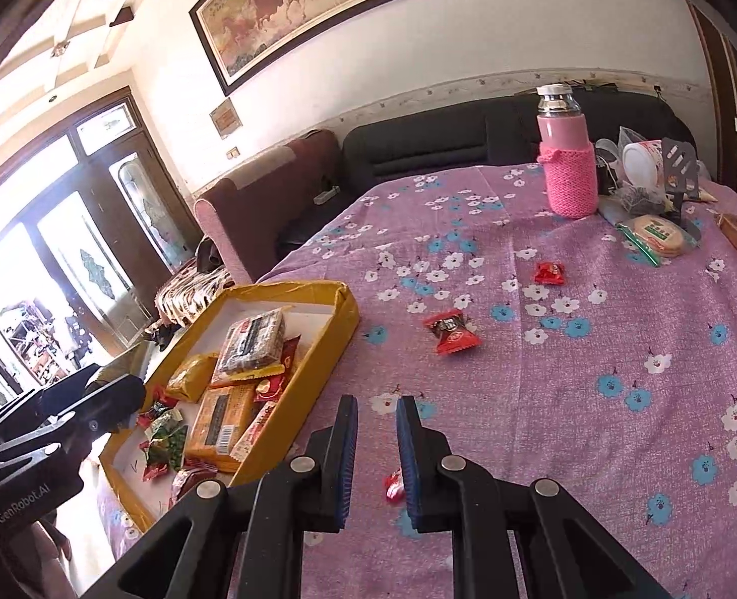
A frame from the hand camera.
1. Checking: how far is the pink bottle near (568, 174) from pixel (449, 223), in centimetres?
They're about 20.1 centimetres apart.
2. How far is the tabletop near (592, 432) from me, looking through this camera, in centimetres?
The tabletop near (592, 432) sits about 15.5 centimetres away.
3. Pick the nearer of the small red candy near (392, 484) and the pink bottle near (568, 174).
the small red candy
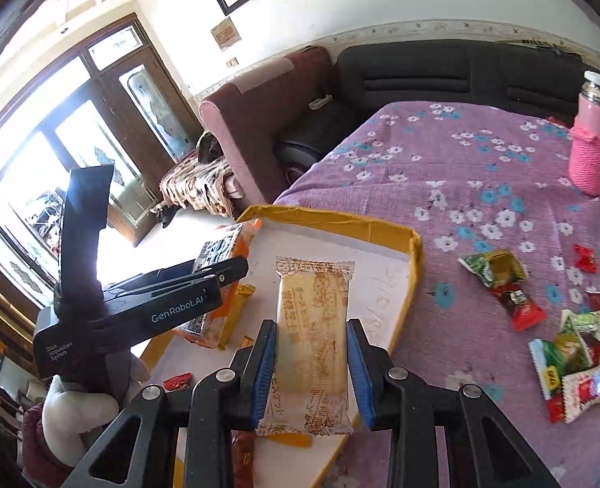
4. Checking: how far is the purple flowered tablecloth near (488, 184) from pixel (307, 436), in centimetres?
They're about 33.7 centimetres apart.
5. How far is the purple flowered tablecloth near (488, 184) from me, looking through this camera, in centimetres?
The purple flowered tablecloth near (488, 184) sits about 24.6 centimetres away.
6. Pick the nearer of pixel (390, 321) and the pale biscuit packet near (315, 341).
the pale biscuit packet near (315, 341)
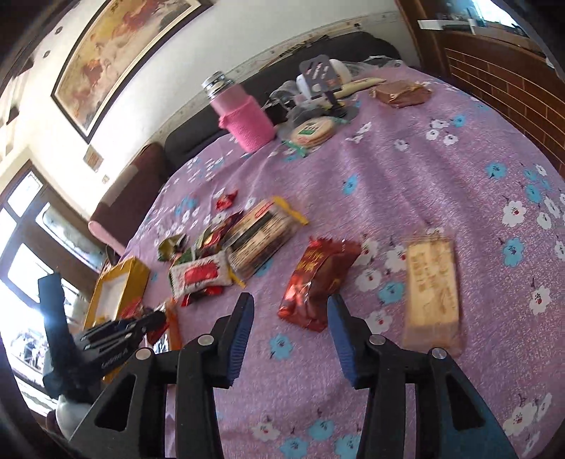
7. Checking: how far is the tan wafer bar near (430, 289) from the phone stand near (321, 77), in centimetres?
They're about 36.7 centimetres apart.
8. How far is the brown packet near (399, 92) from me, looking through this camera, in centimetres?
The brown packet near (399, 92) sits about 24.6 centimetres away.
9. Pick the nearer of the tan wafer bar near (430, 289) and the phone stand near (321, 77).
the tan wafer bar
